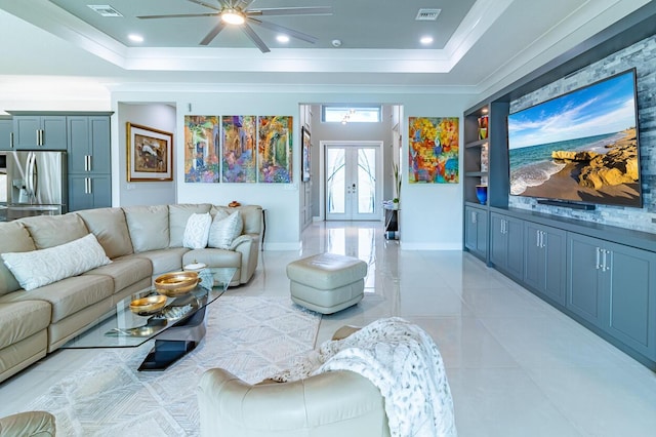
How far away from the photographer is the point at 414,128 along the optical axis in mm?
6852

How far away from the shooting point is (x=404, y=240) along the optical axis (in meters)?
7.03

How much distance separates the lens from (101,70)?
5871 millimetres

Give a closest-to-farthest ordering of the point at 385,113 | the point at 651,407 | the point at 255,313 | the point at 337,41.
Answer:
the point at 651,407
the point at 255,313
the point at 337,41
the point at 385,113

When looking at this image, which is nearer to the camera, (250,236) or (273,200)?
(250,236)

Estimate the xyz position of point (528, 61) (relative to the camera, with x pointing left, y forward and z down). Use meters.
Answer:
(-2.59, 4.89, -2.04)

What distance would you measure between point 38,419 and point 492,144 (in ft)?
18.8

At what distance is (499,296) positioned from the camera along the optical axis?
165 inches

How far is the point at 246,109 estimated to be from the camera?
6836mm

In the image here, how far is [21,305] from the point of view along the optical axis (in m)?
2.46

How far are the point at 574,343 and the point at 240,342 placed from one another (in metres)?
2.66

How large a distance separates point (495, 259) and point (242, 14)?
14.5 feet

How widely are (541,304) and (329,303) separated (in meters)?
2.26

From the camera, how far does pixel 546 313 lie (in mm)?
3682

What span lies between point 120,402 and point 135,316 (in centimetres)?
51

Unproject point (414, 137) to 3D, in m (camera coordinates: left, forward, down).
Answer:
(-1.57, 6.87, -1.46)

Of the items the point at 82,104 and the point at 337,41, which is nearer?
the point at 337,41

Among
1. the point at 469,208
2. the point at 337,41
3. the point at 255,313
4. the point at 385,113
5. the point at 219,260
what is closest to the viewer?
the point at 255,313

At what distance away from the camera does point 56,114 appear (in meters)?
6.69

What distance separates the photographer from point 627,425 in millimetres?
1978

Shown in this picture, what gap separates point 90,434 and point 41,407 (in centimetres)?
47

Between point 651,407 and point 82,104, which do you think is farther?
point 82,104

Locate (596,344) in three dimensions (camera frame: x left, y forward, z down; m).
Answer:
(-2.12, 2.99, 0.99)
